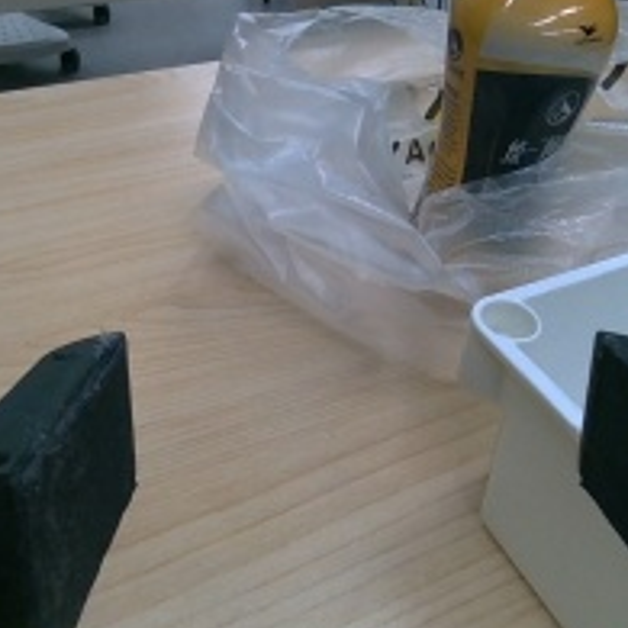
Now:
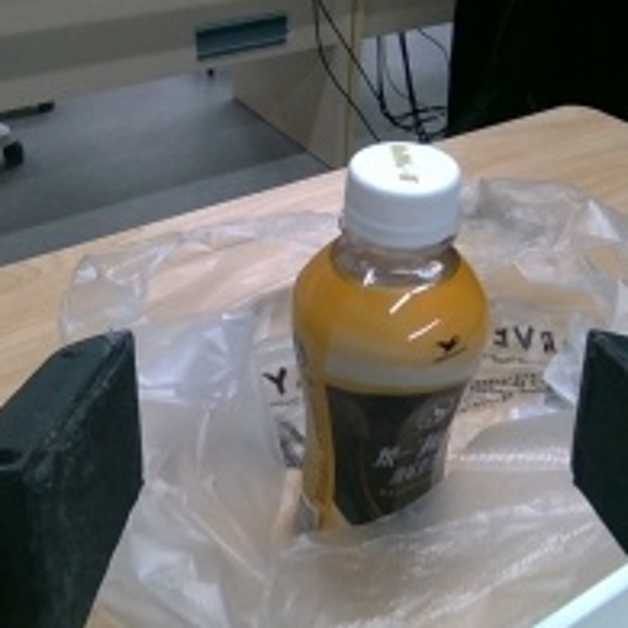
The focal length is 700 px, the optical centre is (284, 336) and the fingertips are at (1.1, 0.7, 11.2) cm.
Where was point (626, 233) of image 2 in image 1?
out of view
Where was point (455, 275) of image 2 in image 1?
out of view
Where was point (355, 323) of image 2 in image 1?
[513, 4]
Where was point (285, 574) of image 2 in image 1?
[433, 212]
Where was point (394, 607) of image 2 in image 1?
[528, 221]
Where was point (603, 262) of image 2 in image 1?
out of view
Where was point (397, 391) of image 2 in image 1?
[540, 70]
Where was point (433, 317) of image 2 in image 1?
[579, 2]
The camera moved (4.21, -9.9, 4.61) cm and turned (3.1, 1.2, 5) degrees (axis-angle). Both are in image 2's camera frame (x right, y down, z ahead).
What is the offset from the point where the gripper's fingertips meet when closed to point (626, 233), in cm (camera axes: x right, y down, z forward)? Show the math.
Match in image 1: out of view, so can't triangulate
Depth ≈ 32.0 cm
Right of the camera ≈ 15.8 cm
Down from the camera ≈ -4.8 cm
Offset = (right, down, depth) - fingertips = (15.8, -4.8, 32.0) - (1.1, 0.7, 11.2) = (14.7, -5.5, 20.8) cm
Would closing now pinch that exact spot? no
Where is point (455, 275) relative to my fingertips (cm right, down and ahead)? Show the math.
Match in image 1: out of view, so can't triangulate
Depth ≈ 19.2 cm
Right of the camera = (x - centre x) · depth / focal length = (455 - 284) · 19.2 / 700 = 4.7 cm
Down from the camera = (y - centre y) · depth / focal length = (275 - 336) · 19.2 / 700 = -1.7 cm
Offset = (right, down, depth) - fingertips = (4.7, -1.7, 19.2) - (1.1, 0.7, 11.2) = (3.6, -2.4, 8.0) cm
Would closing now pinch that exact spot? no
